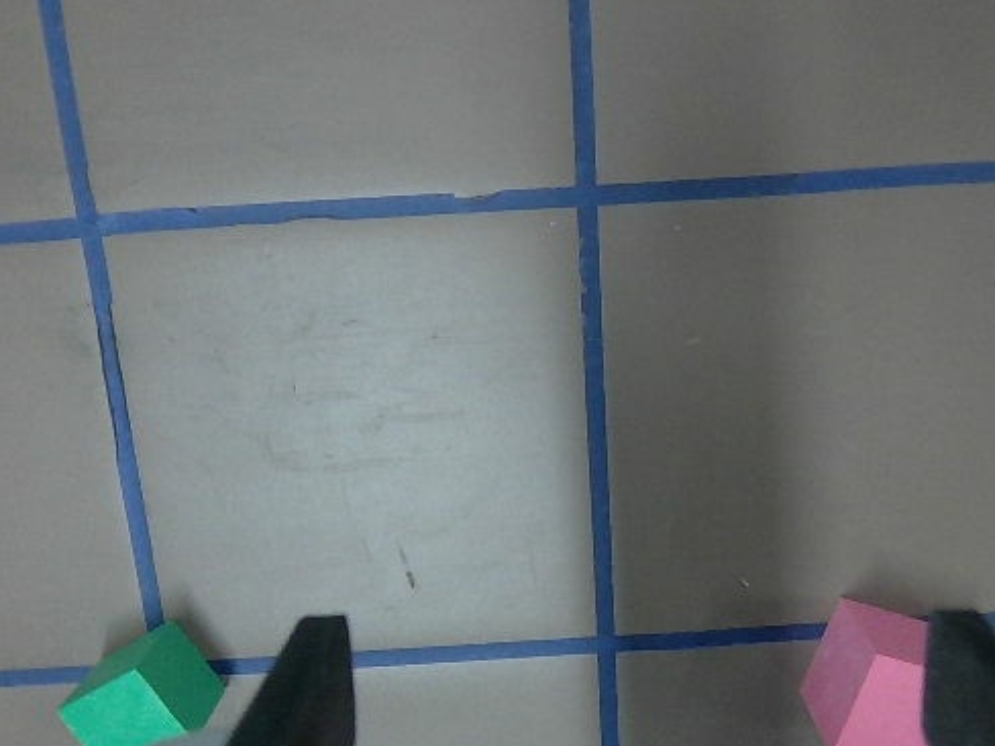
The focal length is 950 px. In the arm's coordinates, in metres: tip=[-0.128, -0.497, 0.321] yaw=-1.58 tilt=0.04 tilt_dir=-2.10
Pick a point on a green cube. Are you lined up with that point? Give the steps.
Green cube: pixel (151, 691)
Spot straight below the gripper: (583, 331)
Error right in the picture ≈ -0.213 m
Error up in the picture ≈ -0.166 m
Picture right, in the arm's axes = (cos(yaw), sin(yaw)) = (cos(-1.58), sin(-1.58)) = (-0.009, -1.000)
Picture up, in the arm's axes = (-sin(yaw), cos(yaw)) = (1.000, -0.009)
Move = error right × picture right + error up × picture up = -0.213 × (-0.009, -1.000) + (-0.166) × (1.000, -0.009) = (-0.164, 0.214) m
Goal = tip + move = (-0.128, -0.497) + (-0.164, 0.214) = (-0.292, -0.283) m
Distance to move = √((-0.164)² + 0.214²) = 0.270 m
Lined up (within 0.02 m)? 0.270 ≥ 0.02, so no
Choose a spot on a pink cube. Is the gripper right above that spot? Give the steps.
Pink cube: pixel (863, 687)
Spot straight below the gripper: (583, 331)
Error right in the picture ≈ 0.130 m
Error up in the picture ≈ -0.165 m
Picture right, in the arm's axes = (cos(yaw), sin(yaw)) = (cos(-1.58), sin(-1.58)) = (-0.009, -1.000)
Picture up, in the arm's axes = (-sin(yaw), cos(yaw)) = (1.000, -0.009)
Move = error right × picture right + error up × picture up = 0.130 × (-0.009, -1.000) + (-0.165) × (1.000, -0.009) = (-0.166, -0.129) m
Goal = tip + move = (-0.128, -0.497) + (-0.166, -0.129) = (-0.294, -0.626) m
Distance to move = √((-0.166)² + (-0.129)²) = 0.210 m
Lined up (within 0.02 m)? 0.210 ≥ 0.02, so no
